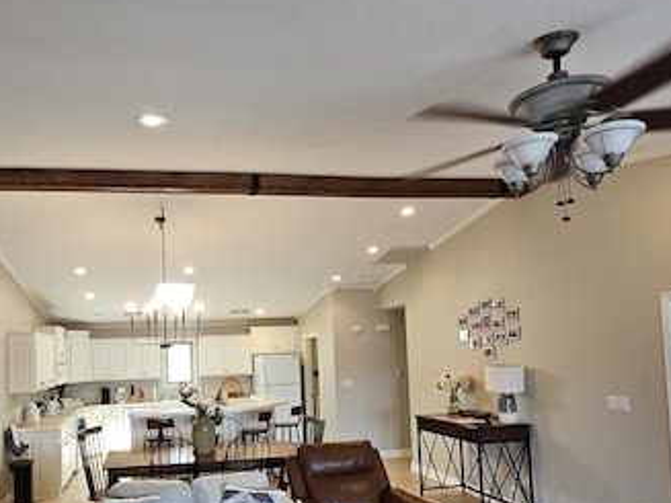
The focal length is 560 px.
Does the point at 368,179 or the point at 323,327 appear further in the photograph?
the point at 323,327

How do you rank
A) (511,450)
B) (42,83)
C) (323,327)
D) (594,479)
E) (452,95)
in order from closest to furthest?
(42,83), (452,95), (594,479), (511,450), (323,327)

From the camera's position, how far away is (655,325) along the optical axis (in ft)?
14.8

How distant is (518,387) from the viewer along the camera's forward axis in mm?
5531

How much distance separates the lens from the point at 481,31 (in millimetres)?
2593

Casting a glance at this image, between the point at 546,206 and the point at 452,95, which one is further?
the point at 546,206

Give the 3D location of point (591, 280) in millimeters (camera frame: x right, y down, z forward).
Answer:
(1978, 289, 4990)

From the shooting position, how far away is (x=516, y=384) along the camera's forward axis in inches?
218

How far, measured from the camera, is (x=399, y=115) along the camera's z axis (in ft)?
11.4

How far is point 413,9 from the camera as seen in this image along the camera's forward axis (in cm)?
237

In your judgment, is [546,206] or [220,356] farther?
[220,356]

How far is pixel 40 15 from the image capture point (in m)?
2.08

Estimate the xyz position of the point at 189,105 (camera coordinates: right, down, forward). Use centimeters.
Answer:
(-81, -76, 304)

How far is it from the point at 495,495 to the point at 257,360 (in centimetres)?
485

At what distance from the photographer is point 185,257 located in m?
6.69

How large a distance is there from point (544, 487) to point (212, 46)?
4.86 m

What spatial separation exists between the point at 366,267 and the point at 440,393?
195 centimetres

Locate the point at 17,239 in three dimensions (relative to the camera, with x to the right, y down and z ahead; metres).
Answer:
(-3.35, -0.14, 5.42)

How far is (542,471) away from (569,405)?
74 centimetres

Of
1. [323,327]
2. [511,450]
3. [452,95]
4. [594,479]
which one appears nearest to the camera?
[452,95]

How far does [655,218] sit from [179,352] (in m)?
7.38

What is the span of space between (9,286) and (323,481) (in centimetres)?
452

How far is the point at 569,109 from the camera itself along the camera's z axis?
2670mm
